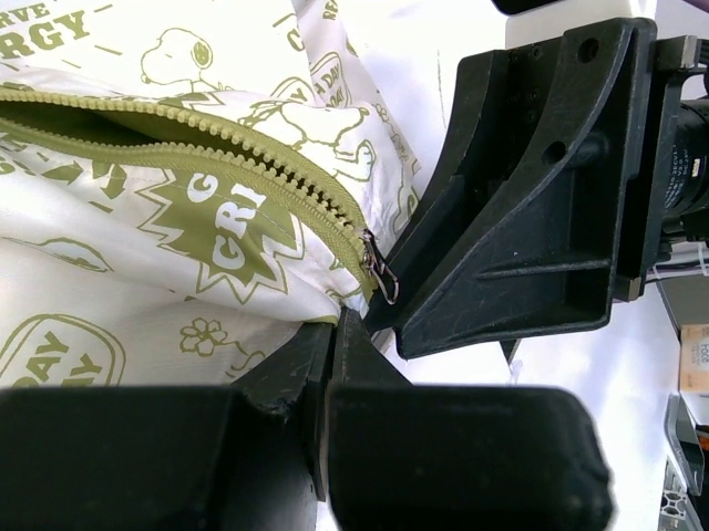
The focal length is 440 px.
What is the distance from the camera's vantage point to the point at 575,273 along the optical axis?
6.34 inches

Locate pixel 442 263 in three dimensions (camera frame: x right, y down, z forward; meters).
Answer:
(0.029, -0.002, 0.145)

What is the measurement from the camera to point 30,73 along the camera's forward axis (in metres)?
0.167

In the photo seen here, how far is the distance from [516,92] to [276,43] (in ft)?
0.440

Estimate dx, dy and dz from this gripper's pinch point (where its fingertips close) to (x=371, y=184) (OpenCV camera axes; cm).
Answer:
(1.2, -4.9, 1.4)

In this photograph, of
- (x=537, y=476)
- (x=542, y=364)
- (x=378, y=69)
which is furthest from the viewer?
(x=542, y=364)

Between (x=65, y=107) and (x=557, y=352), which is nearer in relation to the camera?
(x=65, y=107)

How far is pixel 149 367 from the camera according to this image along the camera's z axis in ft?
0.619

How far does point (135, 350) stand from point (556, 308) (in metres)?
0.174

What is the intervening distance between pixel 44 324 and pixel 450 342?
15.5 cm

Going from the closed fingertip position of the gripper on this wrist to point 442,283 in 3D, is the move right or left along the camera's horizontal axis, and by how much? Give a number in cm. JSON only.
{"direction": "right", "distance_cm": 3.4}

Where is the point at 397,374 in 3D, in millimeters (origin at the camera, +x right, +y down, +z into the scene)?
(9, 21, 88)

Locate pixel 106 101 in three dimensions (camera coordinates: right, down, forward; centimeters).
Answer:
(-7.7, -5.2, 13.4)

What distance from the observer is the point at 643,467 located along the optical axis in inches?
20.97

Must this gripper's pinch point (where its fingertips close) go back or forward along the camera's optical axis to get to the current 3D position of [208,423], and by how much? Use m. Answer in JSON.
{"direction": "back", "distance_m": 0.112}

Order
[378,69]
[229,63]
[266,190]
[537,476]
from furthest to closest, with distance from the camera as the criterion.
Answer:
[378,69], [229,63], [266,190], [537,476]

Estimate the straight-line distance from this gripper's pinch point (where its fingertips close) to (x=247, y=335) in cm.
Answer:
7.7

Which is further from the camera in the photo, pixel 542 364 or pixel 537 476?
pixel 542 364

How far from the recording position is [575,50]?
141mm

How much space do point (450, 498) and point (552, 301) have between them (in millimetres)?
151

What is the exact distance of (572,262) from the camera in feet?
0.497

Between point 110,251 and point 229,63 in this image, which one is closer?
point 110,251

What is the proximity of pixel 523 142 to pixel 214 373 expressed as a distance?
0.169 m

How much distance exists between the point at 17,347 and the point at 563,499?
194 mm

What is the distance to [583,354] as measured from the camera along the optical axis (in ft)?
1.600

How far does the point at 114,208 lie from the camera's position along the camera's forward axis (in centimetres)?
14.0

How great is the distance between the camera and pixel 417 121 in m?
0.351
